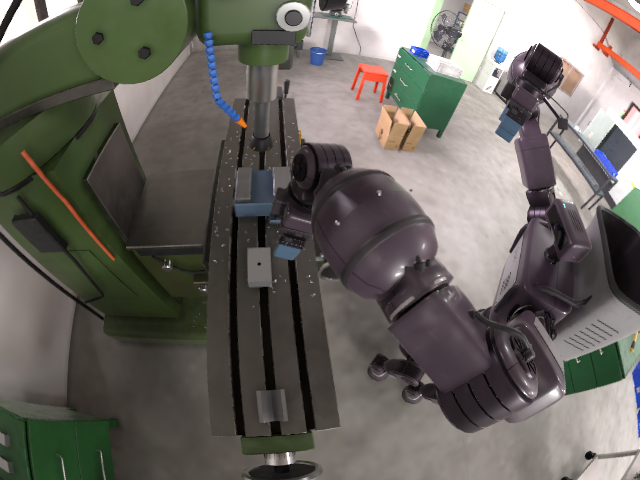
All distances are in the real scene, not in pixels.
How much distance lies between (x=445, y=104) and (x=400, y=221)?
310.6 centimetres

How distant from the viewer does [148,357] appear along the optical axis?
4.289 feet

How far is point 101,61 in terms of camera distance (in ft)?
0.98

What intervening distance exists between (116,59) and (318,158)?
426 mm

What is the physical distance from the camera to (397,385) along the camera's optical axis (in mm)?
1454

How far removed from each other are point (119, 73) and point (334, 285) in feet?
5.34

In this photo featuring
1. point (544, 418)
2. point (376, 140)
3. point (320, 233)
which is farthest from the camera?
point (376, 140)

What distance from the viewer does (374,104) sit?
10.514 ft

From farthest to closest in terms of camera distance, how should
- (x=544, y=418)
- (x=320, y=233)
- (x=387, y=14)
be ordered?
(x=387, y=14) > (x=544, y=418) > (x=320, y=233)

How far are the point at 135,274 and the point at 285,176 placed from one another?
0.69 m

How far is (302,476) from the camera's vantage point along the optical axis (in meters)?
0.35

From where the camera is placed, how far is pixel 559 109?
5.31 metres

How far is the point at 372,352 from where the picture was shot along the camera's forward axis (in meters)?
1.55

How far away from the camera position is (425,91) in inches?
95.73

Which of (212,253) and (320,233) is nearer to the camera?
(320,233)

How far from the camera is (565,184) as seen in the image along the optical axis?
3325mm

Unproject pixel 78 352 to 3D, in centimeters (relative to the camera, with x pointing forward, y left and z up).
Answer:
(118.2, 162.8, -75.8)

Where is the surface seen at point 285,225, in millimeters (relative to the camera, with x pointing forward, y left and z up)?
(421, 54, 23)

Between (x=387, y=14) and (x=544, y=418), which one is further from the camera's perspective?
(x=387, y=14)

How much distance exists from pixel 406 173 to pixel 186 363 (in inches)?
96.08

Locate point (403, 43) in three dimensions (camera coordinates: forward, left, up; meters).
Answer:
(4.150, -1.645, 3.871)

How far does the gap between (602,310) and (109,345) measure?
225.4 centimetres
